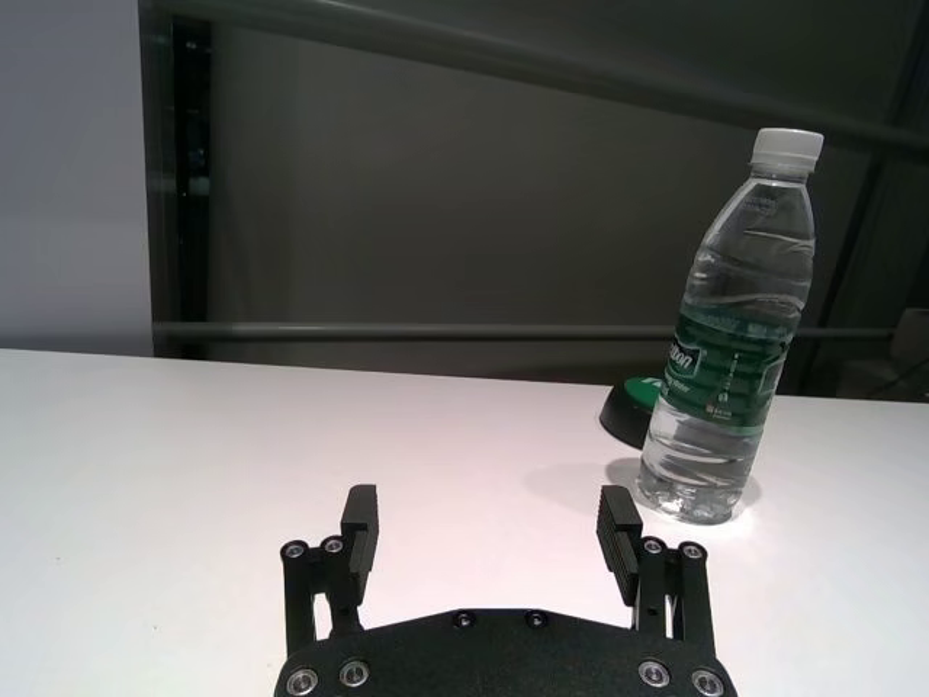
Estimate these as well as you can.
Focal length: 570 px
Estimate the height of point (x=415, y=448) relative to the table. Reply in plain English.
It's 0.0 centimetres up.
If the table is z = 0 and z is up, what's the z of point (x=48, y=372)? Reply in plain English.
Its height is 0.0 centimetres.
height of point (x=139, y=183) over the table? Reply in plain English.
It's 13.0 centimetres up.
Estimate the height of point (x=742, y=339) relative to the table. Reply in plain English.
Its height is 11.4 centimetres.
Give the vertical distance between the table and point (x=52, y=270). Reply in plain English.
It's 6.1 centimetres up.
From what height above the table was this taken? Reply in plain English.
It's 18.0 centimetres up.
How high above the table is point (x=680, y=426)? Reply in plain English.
Its height is 5.7 centimetres.
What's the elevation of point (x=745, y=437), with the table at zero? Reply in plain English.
It's 6.1 centimetres up.
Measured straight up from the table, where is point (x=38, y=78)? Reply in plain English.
It's 19.1 centimetres up.
